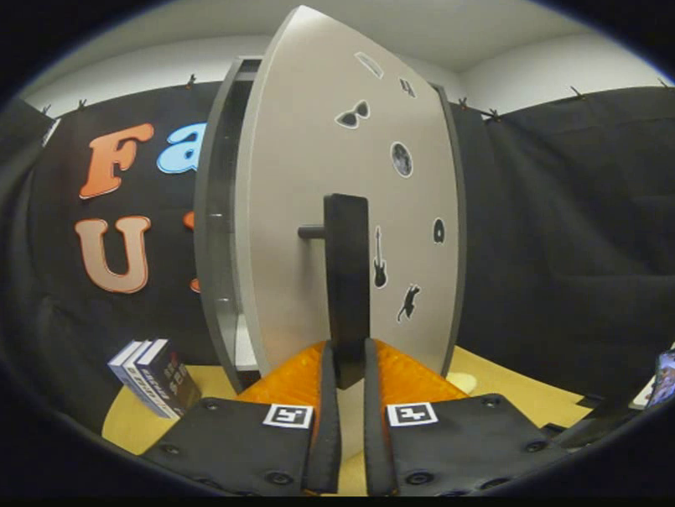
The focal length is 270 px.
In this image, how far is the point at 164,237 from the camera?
0.74 metres

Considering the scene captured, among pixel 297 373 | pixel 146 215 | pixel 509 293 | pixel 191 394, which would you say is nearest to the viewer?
pixel 297 373

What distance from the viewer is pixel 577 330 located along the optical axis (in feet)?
2.25

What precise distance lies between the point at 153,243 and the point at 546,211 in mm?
1404

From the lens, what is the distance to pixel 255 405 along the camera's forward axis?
7.3 cm

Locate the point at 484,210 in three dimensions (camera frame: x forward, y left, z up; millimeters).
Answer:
(1022, -612, 207)

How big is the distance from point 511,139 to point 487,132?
130mm

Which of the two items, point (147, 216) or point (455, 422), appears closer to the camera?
point (455, 422)

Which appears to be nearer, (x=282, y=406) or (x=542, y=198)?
(x=282, y=406)

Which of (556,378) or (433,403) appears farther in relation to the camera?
(556,378)

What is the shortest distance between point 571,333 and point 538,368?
9.08 inches

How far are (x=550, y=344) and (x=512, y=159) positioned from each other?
908 millimetres

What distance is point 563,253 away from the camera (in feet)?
2.53

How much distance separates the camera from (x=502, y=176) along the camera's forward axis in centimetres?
101.9

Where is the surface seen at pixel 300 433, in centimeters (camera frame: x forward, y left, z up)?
(6.0, 1.1, -5.7)

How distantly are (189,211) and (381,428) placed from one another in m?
0.86

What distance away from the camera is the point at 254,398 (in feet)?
0.28

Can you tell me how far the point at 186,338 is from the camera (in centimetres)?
76.6

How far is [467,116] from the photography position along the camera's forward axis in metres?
0.97

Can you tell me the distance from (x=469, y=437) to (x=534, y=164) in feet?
3.97

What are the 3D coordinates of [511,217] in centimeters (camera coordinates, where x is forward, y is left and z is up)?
(99.1, -73.7, 17.3)

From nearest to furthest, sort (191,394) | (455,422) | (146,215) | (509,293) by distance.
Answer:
1. (455,422)
2. (191,394)
3. (146,215)
4. (509,293)

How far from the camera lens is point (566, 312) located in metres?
0.74
